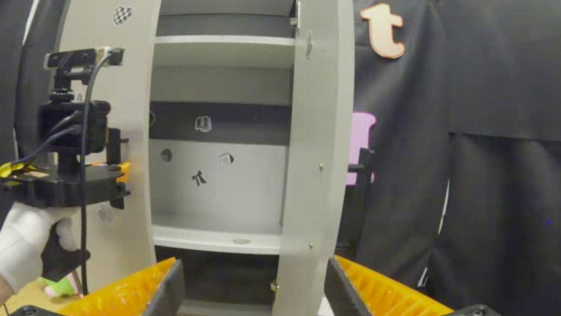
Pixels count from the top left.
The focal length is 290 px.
Point (323, 119) and point (170, 33): distance (meters)?
=> It comes to 0.668 metres.
What depth would a depth sensor at the camera report for point (450, 54) (meters)?
=> Roughly 1.028 metres.
Camera distance of point (312, 41) (meters)?
=> Looks like 0.334 metres.
How far from the camera would you say point (170, 33) is (meters)?
=> Approximately 0.708 metres.
What distance separates point (199, 89) from the camera (meters)?
=> It's roughly 0.774 metres from the lens.
